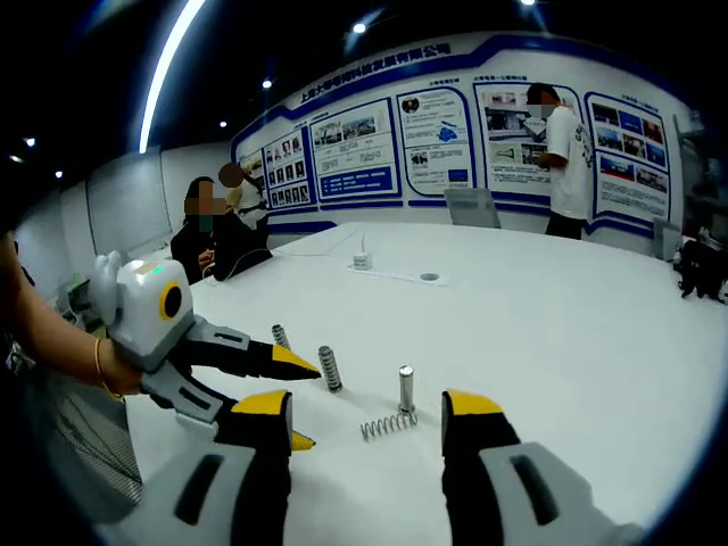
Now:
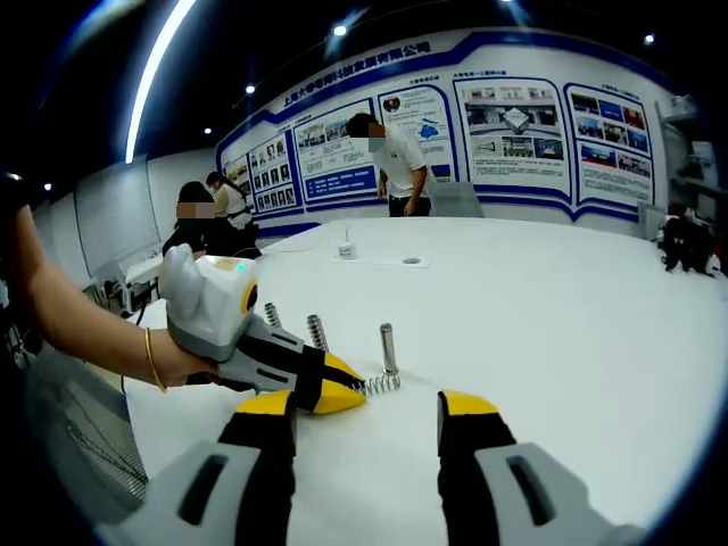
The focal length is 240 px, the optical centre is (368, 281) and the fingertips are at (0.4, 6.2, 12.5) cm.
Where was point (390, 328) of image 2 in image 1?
[410, 372]
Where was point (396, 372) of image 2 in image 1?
[412, 411]
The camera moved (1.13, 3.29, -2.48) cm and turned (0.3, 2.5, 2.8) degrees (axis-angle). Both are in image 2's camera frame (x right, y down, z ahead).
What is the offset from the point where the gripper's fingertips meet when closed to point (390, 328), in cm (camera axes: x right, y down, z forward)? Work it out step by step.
In image 1: (410, 372)
Lens distortion: too large to triangulate
Estimated depth ≈ 21.7 cm
Right of the camera = (x − centre x) × depth ÷ focal length = (390 − 368) × 21.7 ÷ 240 = 2.0 cm
Down from the camera = (y − centre y) × depth ÷ focal length = (328 − 281) × 21.7 ÷ 240 = 4.2 cm
From the fingertips = (right, down, depth) − fingertips = (2.0, 4.2, 21.7) − (0.4, 6.2, 12.5) = (1.6, -2.0, 9.2) cm
If I closed now, would that point be between the fingertips? no
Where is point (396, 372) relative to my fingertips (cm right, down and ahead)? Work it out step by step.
In image 1: (412, 411)
Lens distortion: too large to triangulate
Estimated depth ≈ 23.6 cm
Right of the camera ≈ 2.9 cm
Down from the camera ≈ 9.5 cm
From the fingertips = (right, down, depth) − fingertips = (2.9, 9.5, 23.6) − (0.4, 6.2, 12.5) = (2.5, 3.3, 11.1) cm
If I closed now, would that point be between the fingertips? no
